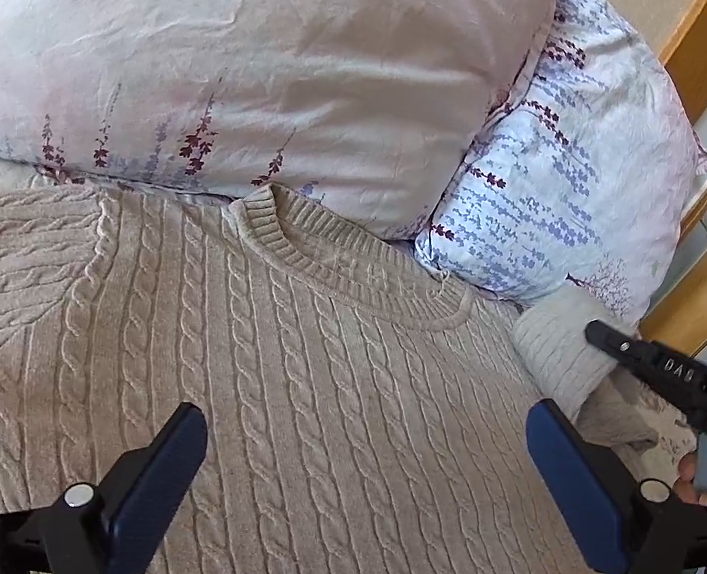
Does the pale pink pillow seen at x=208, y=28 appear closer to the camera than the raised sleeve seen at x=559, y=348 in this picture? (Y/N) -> Y
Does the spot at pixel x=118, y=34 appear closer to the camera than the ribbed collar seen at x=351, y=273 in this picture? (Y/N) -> Y
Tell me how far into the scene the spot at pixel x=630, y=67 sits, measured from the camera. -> 35.1 cm
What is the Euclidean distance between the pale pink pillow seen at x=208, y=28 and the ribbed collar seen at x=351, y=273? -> 20.3 cm
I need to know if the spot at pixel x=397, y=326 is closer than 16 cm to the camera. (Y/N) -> N
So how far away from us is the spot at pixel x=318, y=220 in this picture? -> 31.8 cm
